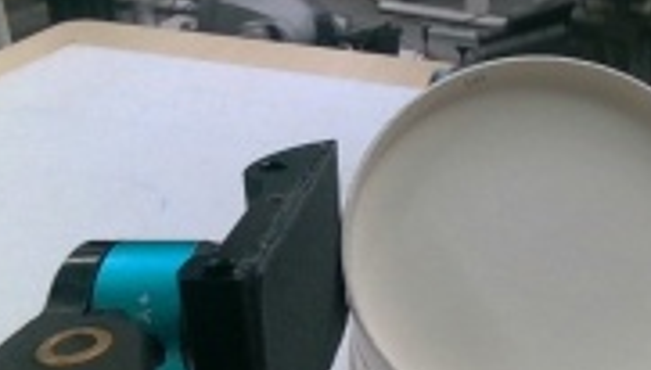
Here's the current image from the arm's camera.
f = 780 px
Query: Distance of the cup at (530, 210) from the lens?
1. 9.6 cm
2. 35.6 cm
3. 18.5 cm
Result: 1
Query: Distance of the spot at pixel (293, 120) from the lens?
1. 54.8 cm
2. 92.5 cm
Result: 1
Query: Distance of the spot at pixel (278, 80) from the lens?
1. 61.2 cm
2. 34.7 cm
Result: 1
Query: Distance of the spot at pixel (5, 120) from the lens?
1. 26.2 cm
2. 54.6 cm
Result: 2
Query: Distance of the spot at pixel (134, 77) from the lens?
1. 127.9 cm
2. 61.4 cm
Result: 2
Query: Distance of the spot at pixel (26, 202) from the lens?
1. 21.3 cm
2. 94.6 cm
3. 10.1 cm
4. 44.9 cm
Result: 4
